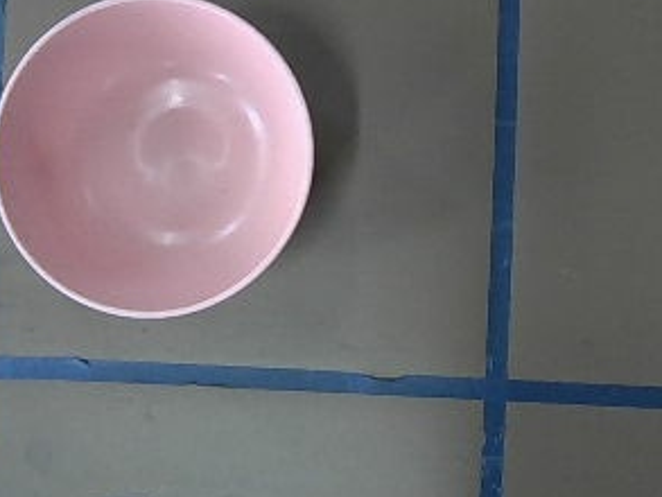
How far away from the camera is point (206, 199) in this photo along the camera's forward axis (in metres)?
0.48

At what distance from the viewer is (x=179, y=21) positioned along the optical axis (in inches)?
17.40

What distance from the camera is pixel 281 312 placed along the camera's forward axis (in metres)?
0.49

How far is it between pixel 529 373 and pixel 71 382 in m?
0.21

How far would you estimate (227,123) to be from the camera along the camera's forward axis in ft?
1.56

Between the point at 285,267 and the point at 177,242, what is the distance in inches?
1.99

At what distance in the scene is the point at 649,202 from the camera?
0.47 metres

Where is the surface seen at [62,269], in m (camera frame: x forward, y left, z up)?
(0.448, 0.112, -0.008)

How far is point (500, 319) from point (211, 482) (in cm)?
15.2

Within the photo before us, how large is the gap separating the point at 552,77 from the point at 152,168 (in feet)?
0.62

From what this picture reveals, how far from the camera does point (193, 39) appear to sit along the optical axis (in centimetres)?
45.2

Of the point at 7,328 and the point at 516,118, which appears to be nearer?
the point at 516,118

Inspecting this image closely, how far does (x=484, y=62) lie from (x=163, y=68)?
0.15 m

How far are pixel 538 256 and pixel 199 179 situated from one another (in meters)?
0.16

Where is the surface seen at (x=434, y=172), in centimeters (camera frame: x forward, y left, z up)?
(47.7, -4.8, 3.5)

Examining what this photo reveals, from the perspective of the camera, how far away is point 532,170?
1.549 ft

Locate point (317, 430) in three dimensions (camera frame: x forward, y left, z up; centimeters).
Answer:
(48.9, 0.6, -8.2)

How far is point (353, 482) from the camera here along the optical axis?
0.49 metres

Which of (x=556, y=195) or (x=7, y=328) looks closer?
(x=556, y=195)

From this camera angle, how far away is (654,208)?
46.7cm
